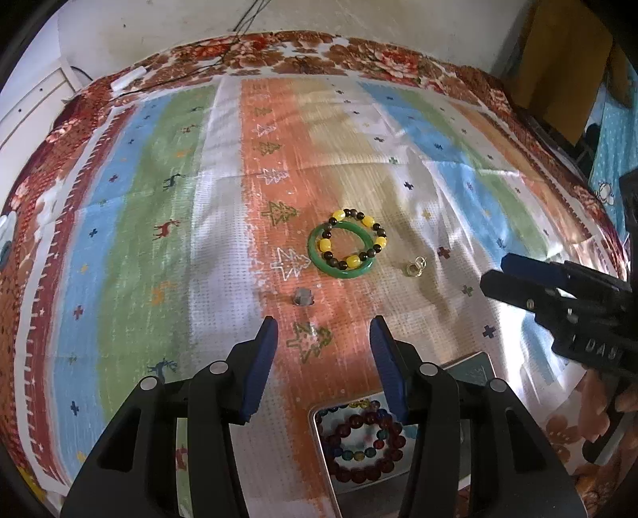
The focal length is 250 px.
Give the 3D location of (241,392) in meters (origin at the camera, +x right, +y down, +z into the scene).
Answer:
(-0.025, 0.040, 0.066)

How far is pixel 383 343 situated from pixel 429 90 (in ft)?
3.052

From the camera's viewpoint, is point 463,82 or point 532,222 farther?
point 463,82

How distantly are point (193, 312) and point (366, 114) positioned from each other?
479mm

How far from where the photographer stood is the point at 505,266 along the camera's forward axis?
0.515ft

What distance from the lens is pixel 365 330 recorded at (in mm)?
224

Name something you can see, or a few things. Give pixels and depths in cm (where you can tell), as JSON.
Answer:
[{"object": "striped cloth", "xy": [159, 199], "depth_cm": 26.5}, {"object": "small clear earring", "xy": [416, 268]}, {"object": "green bangle", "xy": [319, 261]}, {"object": "yellow-and-dark bead bracelet", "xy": [377, 243]}, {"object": "metal tin", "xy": [319, 438], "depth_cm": 16.4}, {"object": "floral red blanket", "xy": [278, 52]}]

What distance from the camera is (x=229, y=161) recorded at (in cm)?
31.9

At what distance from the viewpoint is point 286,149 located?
0.346m

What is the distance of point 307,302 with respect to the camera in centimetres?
23.2

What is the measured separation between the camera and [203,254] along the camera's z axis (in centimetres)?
23.8

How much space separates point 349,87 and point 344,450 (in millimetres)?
714

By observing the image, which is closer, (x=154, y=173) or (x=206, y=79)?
(x=154, y=173)

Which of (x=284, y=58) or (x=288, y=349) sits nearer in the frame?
(x=288, y=349)

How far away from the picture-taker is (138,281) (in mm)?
209

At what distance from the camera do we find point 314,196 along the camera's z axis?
0.304m

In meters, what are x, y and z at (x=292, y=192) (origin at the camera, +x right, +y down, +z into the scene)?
(-0.039, -0.091, 0.303)

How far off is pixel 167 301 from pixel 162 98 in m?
0.575
